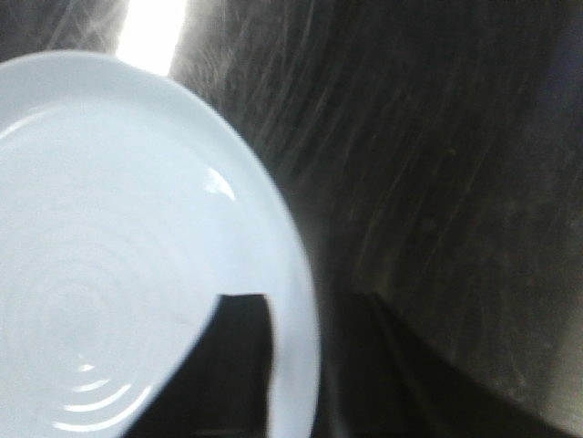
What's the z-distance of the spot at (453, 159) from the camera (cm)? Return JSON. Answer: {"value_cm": 17.4}
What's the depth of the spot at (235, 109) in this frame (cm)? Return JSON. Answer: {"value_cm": 18.7}
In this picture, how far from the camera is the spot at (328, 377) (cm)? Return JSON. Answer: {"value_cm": 16.3}
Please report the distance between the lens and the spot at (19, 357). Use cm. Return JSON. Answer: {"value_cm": 17.0}
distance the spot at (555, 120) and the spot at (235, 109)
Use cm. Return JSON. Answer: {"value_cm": 12.4}
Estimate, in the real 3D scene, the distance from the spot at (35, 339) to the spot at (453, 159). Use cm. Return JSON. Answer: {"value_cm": 17.1}
